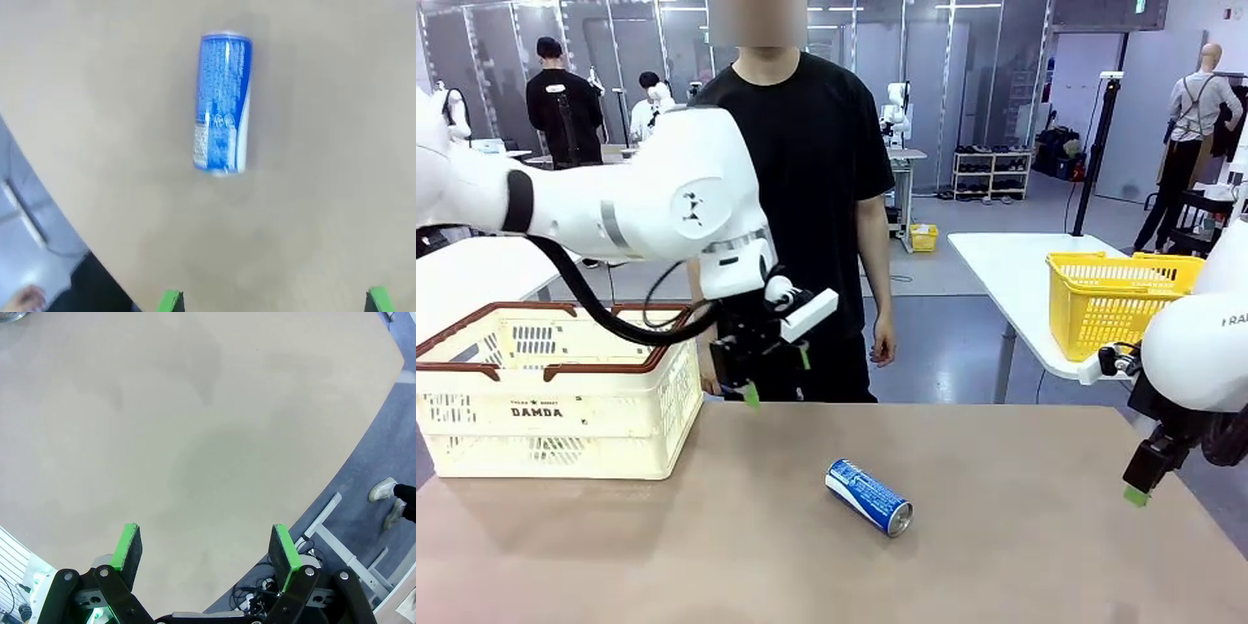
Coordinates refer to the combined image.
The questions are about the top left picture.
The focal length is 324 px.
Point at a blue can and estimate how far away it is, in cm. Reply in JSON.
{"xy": [223, 104], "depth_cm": 29.0}
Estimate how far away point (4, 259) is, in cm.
182.0
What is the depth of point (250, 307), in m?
0.39
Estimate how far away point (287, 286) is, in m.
0.37
